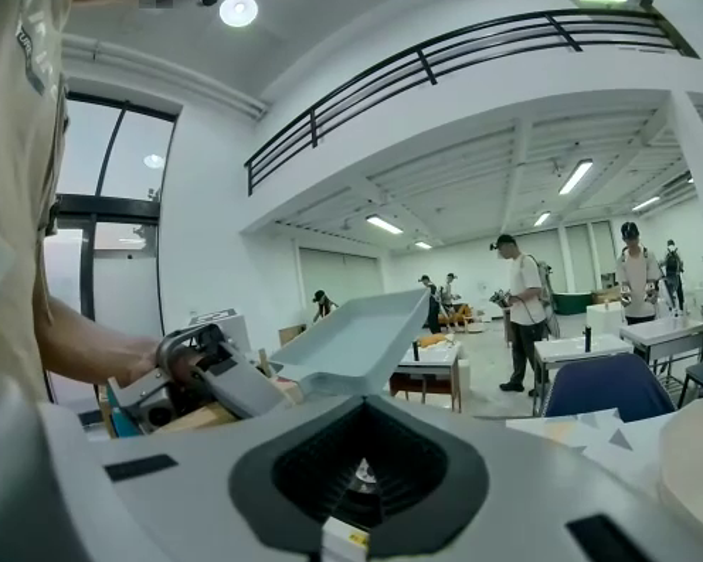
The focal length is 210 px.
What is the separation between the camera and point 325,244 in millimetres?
4579

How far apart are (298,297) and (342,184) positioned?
2249 mm

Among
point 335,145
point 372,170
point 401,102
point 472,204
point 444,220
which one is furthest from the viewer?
point 444,220

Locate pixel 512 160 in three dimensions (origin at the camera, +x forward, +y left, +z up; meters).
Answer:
(2.075, -1.976, 1.538)

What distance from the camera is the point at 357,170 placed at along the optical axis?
6.572 feet

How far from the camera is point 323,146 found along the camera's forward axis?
208.6 cm

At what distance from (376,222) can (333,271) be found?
1728mm

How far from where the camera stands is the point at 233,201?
3.074 meters

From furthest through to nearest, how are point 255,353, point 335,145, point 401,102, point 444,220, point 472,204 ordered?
1. point 444,220
2. point 472,204
3. point 255,353
4. point 335,145
5. point 401,102

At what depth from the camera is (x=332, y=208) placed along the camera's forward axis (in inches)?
134.83

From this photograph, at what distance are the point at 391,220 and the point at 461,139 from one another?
2241 mm

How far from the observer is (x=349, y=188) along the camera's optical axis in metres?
2.839

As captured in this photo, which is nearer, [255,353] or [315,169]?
[315,169]

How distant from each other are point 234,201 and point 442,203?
3.455m

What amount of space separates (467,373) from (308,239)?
3550mm

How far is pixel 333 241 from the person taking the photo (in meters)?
4.797

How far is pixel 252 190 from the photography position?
317.8 cm

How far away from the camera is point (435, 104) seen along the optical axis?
1.392 meters

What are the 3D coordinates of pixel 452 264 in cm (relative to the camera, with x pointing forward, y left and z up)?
(513.8, -259.1, 45.4)

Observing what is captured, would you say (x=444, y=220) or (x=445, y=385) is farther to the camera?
(x=444, y=220)

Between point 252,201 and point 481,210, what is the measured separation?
13.437 ft

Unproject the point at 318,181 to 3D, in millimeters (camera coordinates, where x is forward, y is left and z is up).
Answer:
(2132, 354, 1036)

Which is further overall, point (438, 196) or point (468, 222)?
point (468, 222)
